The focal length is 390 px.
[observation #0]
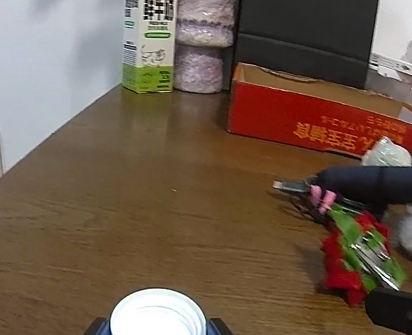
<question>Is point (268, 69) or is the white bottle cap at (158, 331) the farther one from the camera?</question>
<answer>point (268, 69)</answer>
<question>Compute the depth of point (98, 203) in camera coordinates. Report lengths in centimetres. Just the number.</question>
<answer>30.0</answer>
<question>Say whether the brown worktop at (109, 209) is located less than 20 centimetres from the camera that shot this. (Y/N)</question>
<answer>N</answer>
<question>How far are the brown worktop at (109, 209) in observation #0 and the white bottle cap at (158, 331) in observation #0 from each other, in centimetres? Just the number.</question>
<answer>16.3</answer>
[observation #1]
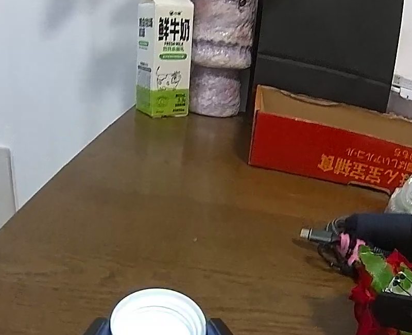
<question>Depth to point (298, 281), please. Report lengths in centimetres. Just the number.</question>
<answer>27.3</answer>
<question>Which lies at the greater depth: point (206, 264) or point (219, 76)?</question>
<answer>point (219, 76)</answer>
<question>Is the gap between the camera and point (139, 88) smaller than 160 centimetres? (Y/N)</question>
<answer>Y</answer>
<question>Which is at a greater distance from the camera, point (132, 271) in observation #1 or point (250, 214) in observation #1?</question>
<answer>point (250, 214) in observation #1</answer>
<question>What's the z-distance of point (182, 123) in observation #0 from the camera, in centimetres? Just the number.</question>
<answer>53.2</answer>
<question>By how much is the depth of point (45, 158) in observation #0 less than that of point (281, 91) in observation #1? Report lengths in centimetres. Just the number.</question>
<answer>29.6</answer>
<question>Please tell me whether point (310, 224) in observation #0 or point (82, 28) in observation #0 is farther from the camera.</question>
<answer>point (82, 28) in observation #0</answer>
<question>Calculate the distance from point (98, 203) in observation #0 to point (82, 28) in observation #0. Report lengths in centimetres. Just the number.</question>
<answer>63.5</answer>
